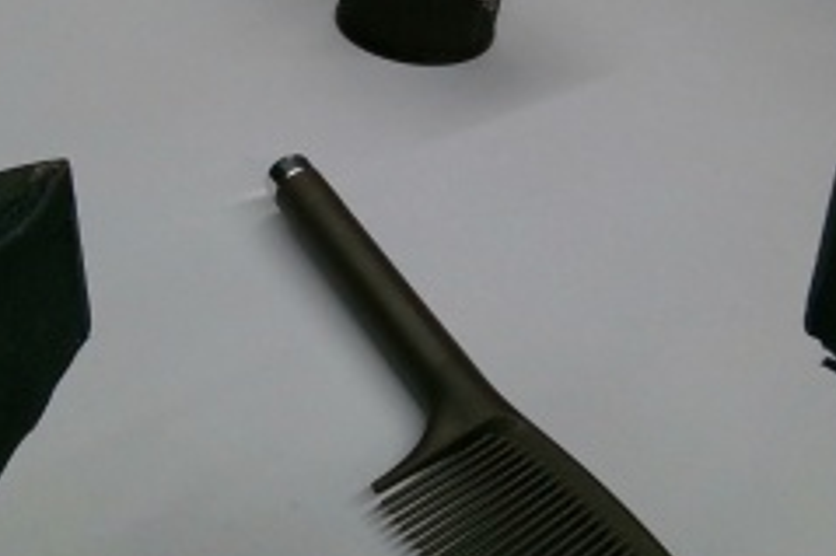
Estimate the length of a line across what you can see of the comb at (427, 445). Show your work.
True size ≈ 4.1 cm
Edge pixels: (377, 492), (490, 388)
Size in the image = √((490 - 377)² + (492 - 388)²) = 154 px
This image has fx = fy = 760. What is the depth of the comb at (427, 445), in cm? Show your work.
Depth = focal length · true size / size in the image = 760 · 4.1 / 154 = 20.2 cm
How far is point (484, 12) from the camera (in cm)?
36.0
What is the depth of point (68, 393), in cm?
20.3
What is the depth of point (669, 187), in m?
0.314
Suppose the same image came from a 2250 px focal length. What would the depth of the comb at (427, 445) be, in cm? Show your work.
Depth = focal length · true size / size in the image = 2250 · 4.1 / 154 = 59.9 cm
